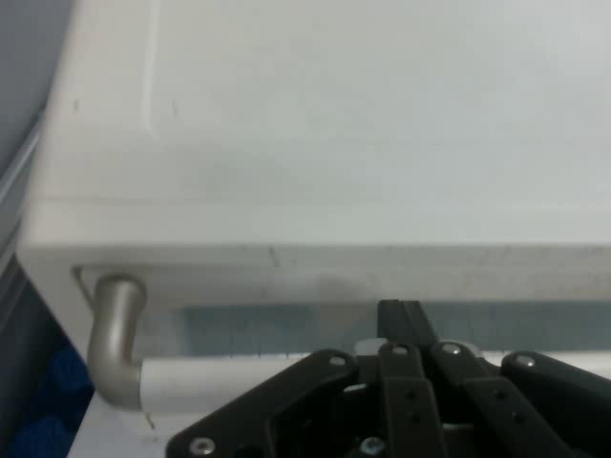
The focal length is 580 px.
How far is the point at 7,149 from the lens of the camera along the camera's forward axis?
61.8cm

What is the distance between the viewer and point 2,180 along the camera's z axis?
0.595 m

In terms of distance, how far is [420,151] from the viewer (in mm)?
249
